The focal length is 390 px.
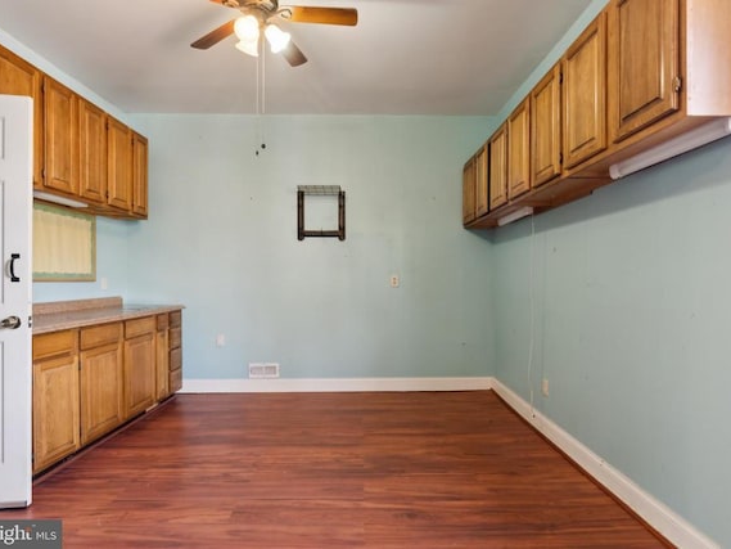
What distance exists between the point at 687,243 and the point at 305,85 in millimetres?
3025

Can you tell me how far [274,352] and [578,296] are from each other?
292 centimetres

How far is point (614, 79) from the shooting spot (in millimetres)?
1604

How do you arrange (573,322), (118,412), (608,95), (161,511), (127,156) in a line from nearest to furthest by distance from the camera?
(608,95) < (161,511) < (573,322) < (118,412) < (127,156)

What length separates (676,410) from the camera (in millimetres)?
1662

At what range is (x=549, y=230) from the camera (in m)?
2.85

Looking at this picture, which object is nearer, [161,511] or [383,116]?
[161,511]

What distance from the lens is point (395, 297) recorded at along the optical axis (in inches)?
162

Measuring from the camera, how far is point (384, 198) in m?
4.12

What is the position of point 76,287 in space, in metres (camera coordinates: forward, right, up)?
(3.48, -2.48, -0.11)

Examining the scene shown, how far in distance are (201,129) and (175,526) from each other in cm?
357

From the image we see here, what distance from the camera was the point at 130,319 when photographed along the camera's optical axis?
3.21 meters

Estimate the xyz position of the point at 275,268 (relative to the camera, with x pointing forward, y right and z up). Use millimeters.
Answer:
(4117, -930, 66)

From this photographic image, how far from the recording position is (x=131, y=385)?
3.23 meters

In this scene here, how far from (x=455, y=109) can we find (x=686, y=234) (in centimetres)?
276

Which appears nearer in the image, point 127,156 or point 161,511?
point 161,511

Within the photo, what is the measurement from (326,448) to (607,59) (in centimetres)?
278

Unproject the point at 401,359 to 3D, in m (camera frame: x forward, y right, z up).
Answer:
(4.09, 0.38, -0.89)

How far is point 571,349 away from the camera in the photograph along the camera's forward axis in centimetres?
253

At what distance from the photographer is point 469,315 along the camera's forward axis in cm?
410

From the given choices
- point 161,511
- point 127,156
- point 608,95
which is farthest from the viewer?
point 127,156

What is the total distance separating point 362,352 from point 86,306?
2.52 m

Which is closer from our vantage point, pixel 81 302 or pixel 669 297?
pixel 669 297
